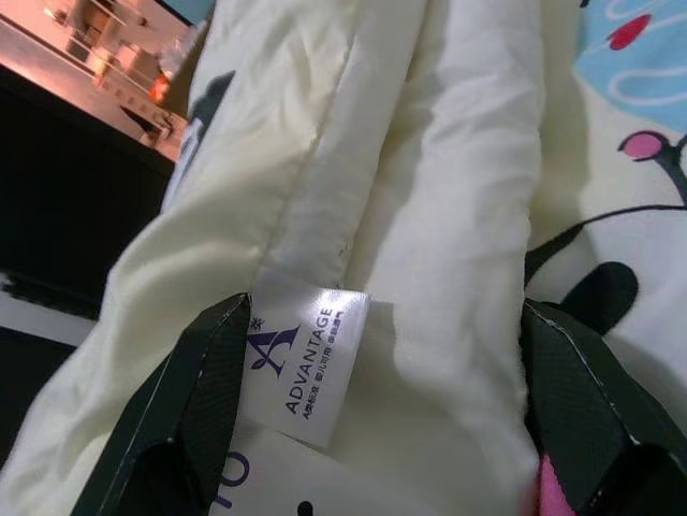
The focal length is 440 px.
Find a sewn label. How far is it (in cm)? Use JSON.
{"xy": [306, 327], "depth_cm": 10.8}
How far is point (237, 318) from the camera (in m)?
0.101
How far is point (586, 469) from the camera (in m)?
0.075
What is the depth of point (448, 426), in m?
0.092
